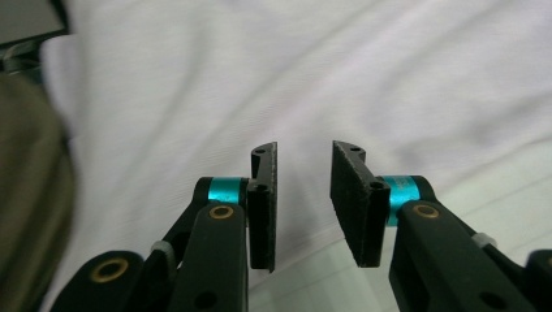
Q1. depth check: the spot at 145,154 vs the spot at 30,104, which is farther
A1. the spot at 30,104

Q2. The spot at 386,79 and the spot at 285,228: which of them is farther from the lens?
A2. the spot at 386,79

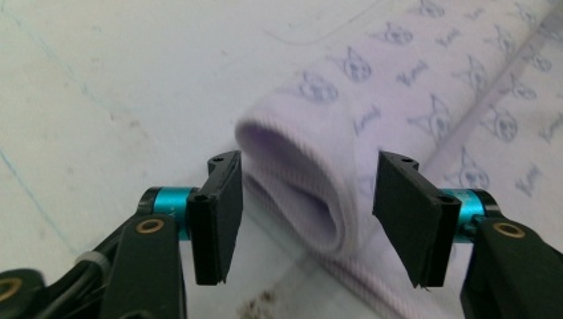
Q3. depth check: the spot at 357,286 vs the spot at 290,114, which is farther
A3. the spot at 357,286

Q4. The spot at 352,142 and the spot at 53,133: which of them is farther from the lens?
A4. the spot at 53,133

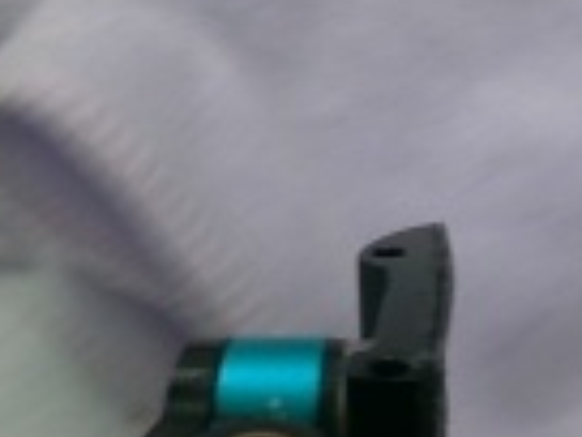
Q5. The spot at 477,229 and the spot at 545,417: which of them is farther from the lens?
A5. the spot at 477,229

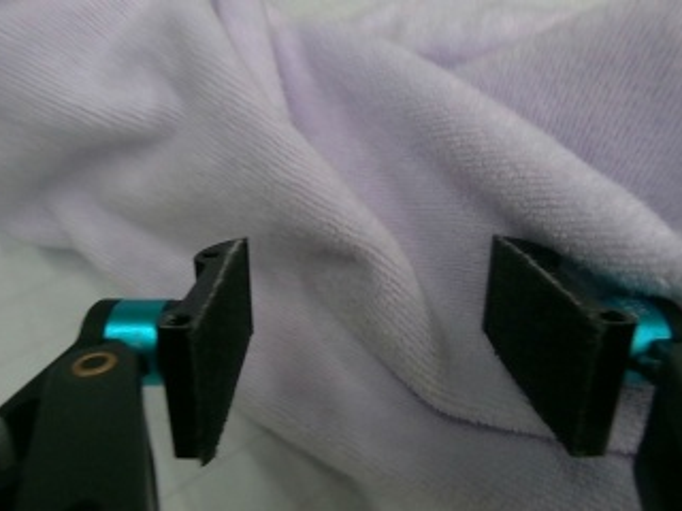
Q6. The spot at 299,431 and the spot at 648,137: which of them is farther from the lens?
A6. the spot at 299,431

